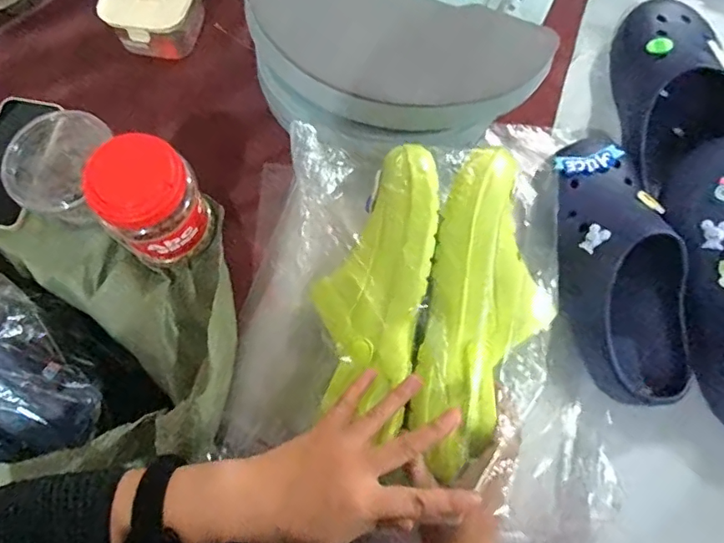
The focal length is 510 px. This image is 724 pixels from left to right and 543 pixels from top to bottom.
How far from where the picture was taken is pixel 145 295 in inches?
20.10

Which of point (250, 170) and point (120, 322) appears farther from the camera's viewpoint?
point (250, 170)

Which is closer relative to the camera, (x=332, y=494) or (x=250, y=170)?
(x=332, y=494)

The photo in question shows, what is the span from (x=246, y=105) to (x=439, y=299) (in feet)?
1.12

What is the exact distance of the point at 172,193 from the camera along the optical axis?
430mm

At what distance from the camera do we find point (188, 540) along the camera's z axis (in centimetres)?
34.0

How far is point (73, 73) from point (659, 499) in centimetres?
78.1

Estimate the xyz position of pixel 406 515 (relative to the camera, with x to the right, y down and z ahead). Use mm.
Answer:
(27, 159, 353)

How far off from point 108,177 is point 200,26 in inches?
11.80

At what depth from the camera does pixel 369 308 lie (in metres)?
0.43

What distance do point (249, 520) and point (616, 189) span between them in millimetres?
432

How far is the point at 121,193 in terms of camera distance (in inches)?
16.70

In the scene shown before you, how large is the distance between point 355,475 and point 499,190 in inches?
10.21

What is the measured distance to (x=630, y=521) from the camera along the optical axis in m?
0.49

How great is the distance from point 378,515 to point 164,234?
0.991 ft

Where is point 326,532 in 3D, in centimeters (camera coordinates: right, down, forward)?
(-2.5, 17.2, 35.3)

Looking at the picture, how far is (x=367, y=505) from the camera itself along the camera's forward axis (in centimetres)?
35.5

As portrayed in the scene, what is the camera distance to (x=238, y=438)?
47.5 centimetres

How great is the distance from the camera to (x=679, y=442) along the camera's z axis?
0.50 meters

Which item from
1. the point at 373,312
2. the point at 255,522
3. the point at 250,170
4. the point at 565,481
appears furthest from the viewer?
the point at 250,170

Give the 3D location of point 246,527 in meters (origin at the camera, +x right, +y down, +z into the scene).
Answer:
(-0.077, 0.168, 0.345)

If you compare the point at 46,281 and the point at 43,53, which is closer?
the point at 46,281

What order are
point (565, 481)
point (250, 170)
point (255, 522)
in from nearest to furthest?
point (255, 522), point (565, 481), point (250, 170)
